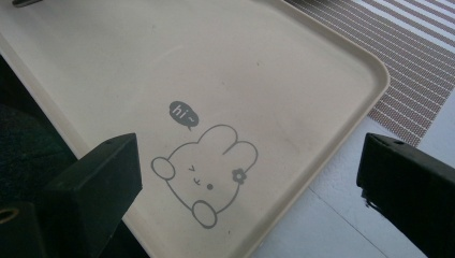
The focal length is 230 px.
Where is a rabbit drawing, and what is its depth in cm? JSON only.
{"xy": [201, 174], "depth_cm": 18.0}
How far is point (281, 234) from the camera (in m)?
0.163
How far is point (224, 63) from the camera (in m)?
0.237
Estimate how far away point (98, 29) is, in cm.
25.3
